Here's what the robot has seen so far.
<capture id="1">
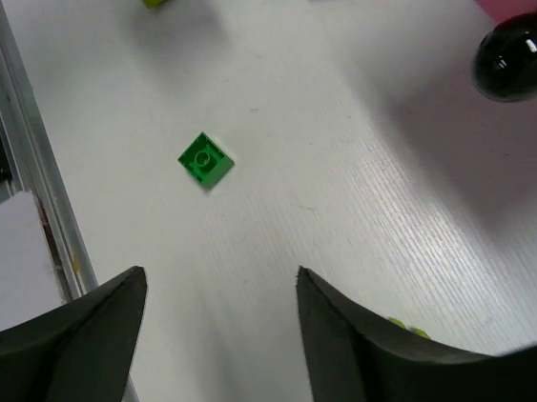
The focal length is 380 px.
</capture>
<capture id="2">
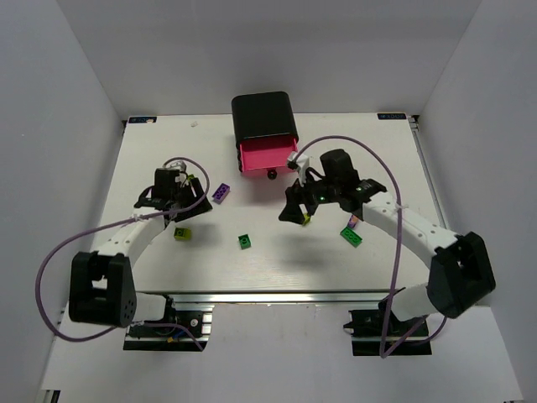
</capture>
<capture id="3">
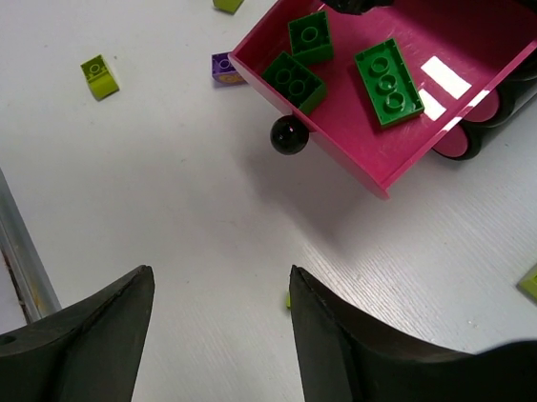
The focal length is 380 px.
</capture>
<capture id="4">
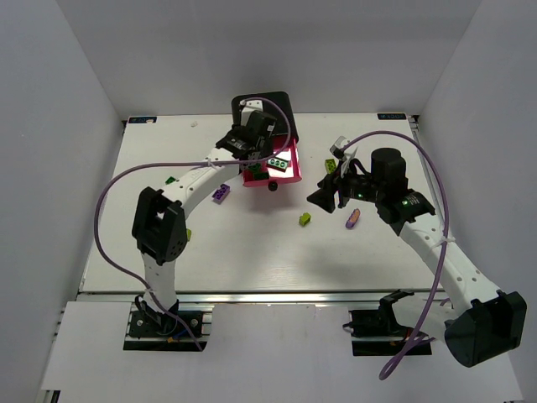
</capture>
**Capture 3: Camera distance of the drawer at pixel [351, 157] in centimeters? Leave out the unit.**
25.2

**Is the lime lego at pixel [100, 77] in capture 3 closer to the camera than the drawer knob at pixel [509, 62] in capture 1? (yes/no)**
No

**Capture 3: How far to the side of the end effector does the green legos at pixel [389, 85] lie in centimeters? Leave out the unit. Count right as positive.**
12.0

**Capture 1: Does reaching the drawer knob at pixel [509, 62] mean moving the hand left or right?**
right

